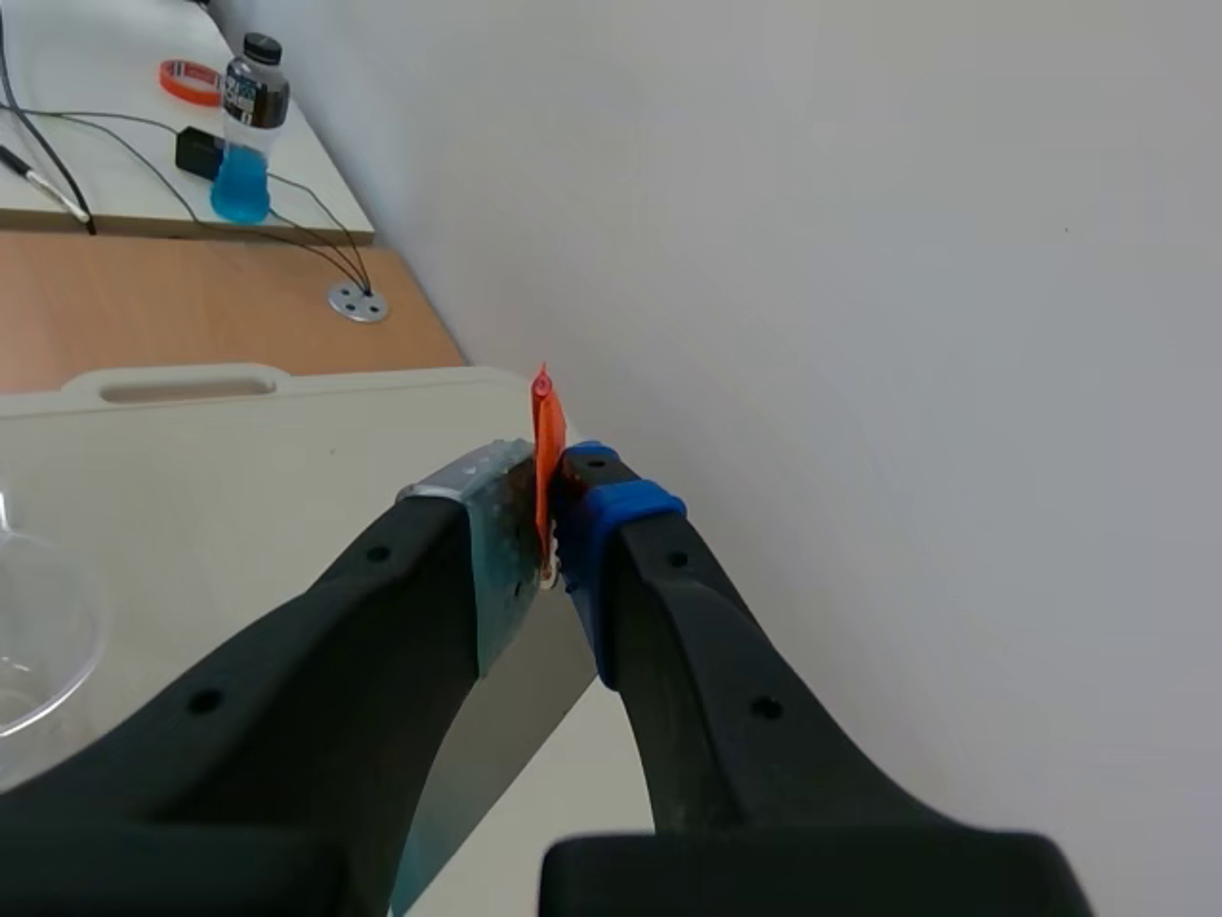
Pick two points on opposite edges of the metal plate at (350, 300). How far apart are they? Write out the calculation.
True size ≈ 7.5 cm
Opposite edges: (329, 291), (385, 314)
Size in the image = √((385 - 329)² + (314 - 291)²) = 61 px
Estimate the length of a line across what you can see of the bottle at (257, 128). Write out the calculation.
True size ≈ 6.3 cm
Opposite edges: (225, 125), (278, 131)
Size in the image = √((278 - 225)² + (131 - 125)²) = 53 px
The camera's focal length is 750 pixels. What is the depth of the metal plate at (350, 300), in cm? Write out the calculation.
Distance from the camera = focal length · true size / size in the image = 750 · 7.5 / 61 = 92.2 cm
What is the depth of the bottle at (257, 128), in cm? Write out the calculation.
Distance from the camera = focal length · true size / size in the image = 750 · 6.3 / 53 = 89.2 cm
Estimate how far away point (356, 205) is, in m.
1.08
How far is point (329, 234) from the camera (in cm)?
101.6
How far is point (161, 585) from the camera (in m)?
0.39
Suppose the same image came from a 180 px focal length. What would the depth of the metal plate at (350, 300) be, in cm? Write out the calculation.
Distance from the camera = focal length · true size / size in the image = 180 · 7.5 / 61 = 22.1 cm
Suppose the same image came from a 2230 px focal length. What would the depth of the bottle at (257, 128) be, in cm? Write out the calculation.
Distance from the camera = focal length · true size / size in the image = 2230 · 6.3 / 53 = 265.1 cm
